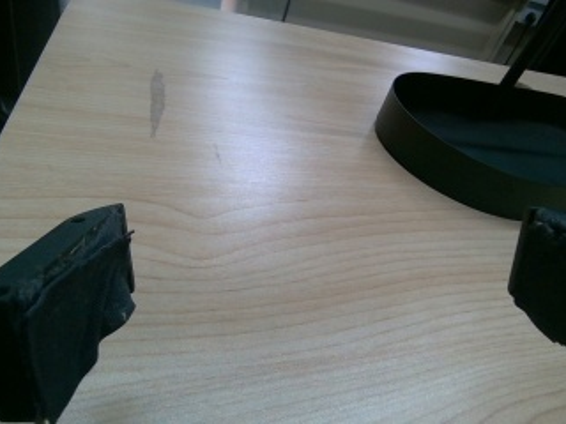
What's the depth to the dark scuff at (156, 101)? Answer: 24.8 centimetres
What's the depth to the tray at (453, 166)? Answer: 23.7 centimetres
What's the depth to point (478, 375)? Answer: 15.0 centimetres
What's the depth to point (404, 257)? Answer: 19.3 centimetres
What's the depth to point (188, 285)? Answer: 14.9 centimetres
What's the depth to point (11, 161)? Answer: 17.6 centimetres
